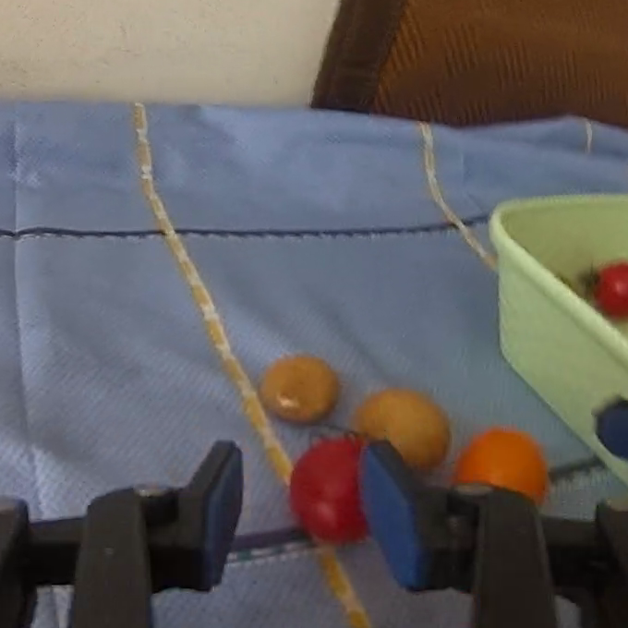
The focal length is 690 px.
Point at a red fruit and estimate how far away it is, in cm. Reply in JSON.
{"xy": [323, 481], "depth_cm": 17.6}
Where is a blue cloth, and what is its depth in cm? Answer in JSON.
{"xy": [0, 323], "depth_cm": 22.3}
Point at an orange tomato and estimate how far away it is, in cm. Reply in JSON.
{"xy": [498, 456], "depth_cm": 19.3}
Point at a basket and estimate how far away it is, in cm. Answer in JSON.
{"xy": [580, 361], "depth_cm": 22.9}
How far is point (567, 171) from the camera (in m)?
0.404
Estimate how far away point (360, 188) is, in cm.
37.0
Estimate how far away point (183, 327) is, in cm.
24.7
